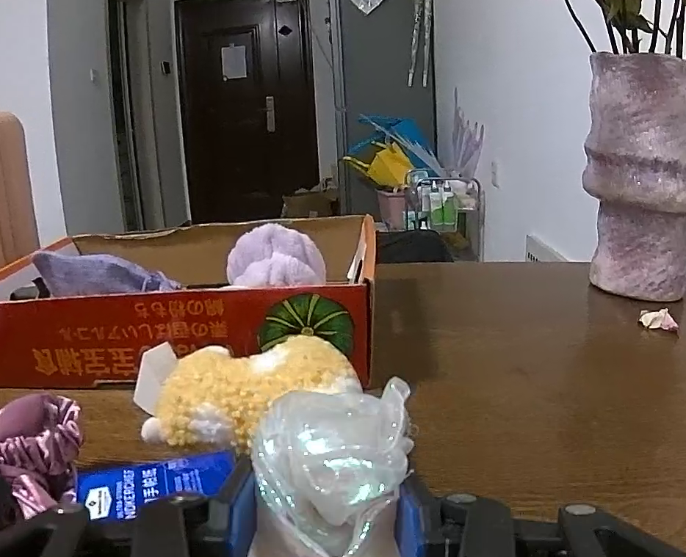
How far does the camera sit from the spot at (275, 154) in m? Approx. 4.78 meters
How far is the spot at (682, 79) from me, looking through this camera in m? Approx. 0.41 meters
Distance between the spot at (627, 343) and the spot at (275, 154) please
Use m. Approx. 4.61 meters
Determine whether the spot at (604, 272) is positioned farther from the camera than the spot at (527, 23). Write 1 for yes and 0 for no. 0
I'm trying to figure out if the spot at (142, 126) or the spot at (627, 343) is closer to the camera. Which? The spot at (627, 343)
